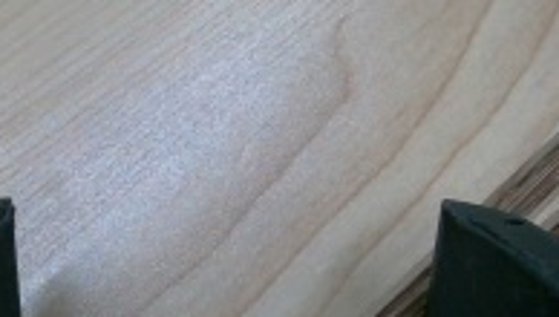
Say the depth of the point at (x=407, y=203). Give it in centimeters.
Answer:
12.2 cm
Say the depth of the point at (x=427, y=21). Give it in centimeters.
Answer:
14.2 cm
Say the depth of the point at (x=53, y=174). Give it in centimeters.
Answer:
11.4 cm
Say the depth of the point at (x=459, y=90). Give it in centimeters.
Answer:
13.5 cm
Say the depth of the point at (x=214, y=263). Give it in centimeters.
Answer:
11.2 cm
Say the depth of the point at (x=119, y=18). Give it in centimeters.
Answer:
13.2 cm
